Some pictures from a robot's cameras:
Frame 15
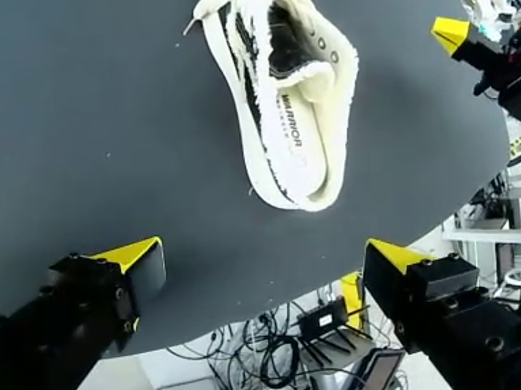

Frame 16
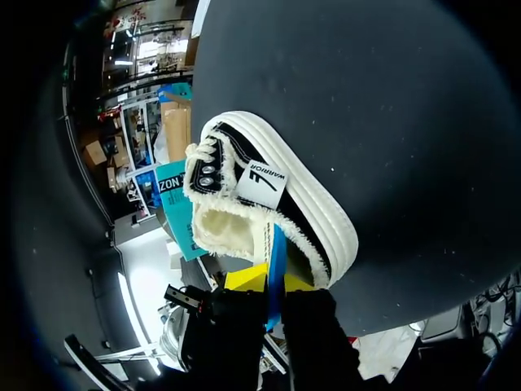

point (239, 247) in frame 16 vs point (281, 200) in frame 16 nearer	point (281, 200) in frame 16
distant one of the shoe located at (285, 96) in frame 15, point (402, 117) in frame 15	point (402, 117) in frame 15
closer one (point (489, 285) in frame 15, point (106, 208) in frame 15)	point (106, 208) in frame 15
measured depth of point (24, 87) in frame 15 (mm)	195
